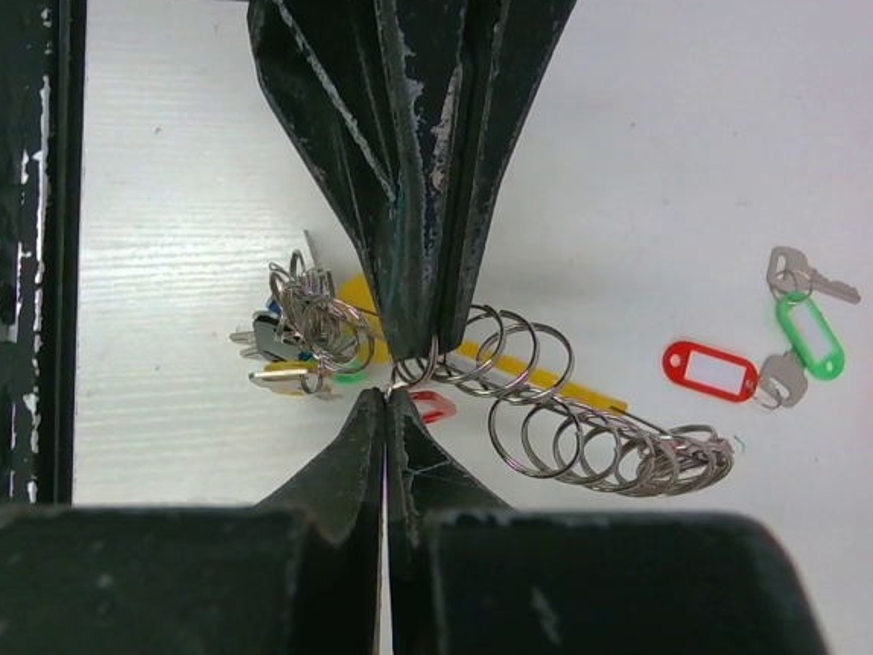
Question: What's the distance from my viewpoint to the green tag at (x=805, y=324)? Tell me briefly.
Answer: Close to 29.5 cm.

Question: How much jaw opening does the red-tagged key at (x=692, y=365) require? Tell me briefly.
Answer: About 2.1 cm.

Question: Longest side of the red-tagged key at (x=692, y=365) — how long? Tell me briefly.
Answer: 4.8 cm or so.

